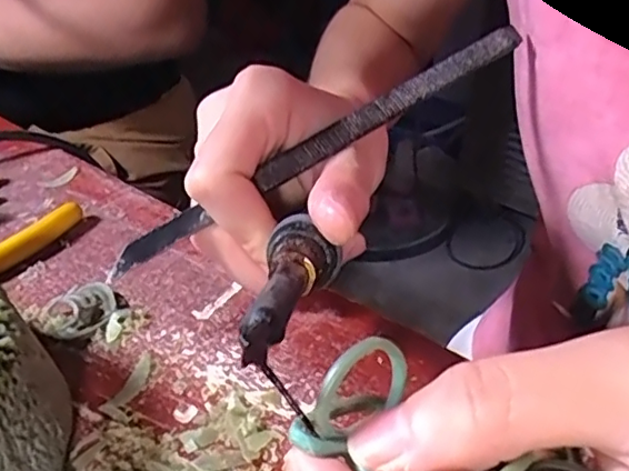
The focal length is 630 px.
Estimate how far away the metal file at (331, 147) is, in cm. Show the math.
Edges: (117, 263), (520, 33)
Actual span ≈ 15.8 cm
Span in pixels = √((520 - 117)² + (263 - 33)²) = 464 px
Distance from the camera = focal length · actual span / span in pixels = 630 · 15.8 / 464 = 21.5 cm
